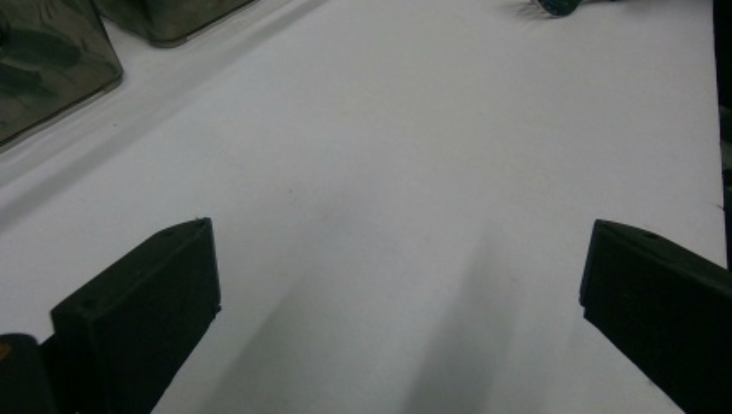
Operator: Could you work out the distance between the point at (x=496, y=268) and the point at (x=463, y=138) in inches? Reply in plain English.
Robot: Measured in 3D, the distance from the point at (x=496, y=268) to the point at (x=463, y=138) is 2.7 in.
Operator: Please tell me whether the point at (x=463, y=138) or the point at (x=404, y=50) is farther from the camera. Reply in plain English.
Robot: Out of the point at (x=463, y=138) and the point at (x=404, y=50), the one further from the camera is the point at (x=404, y=50).
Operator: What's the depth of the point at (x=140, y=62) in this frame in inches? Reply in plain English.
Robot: The photo places the point at (x=140, y=62) at a depth of 7.1 in.
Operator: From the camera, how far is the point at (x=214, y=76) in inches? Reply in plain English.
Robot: The z-distance from the camera to the point at (x=214, y=76) is 7.1 in.
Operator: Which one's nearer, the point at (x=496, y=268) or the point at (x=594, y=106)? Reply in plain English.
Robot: Of the point at (x=496, y=268) and the point at (x=594, y=106), the lower depth value goes to the point at (x=496, y=268).
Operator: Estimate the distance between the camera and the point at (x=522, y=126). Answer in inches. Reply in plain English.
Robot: The camera sees the point at (x=522, y=126) at a depth of 7.5 in.
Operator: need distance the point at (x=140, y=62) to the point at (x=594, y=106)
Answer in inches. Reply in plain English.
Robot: As the crow flies, the point at (x=140, y=62) to the point at (x=594, y=106) is 9.4 in.
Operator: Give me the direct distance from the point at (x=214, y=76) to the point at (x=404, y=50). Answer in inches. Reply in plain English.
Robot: A straight line from the point at (x=214, y=76) to the point at (x=404, y=50) would be 4.1 in long.
